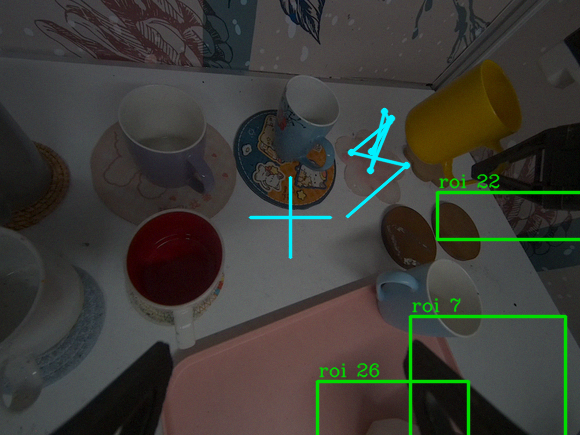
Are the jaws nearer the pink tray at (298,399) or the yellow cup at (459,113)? pink tray
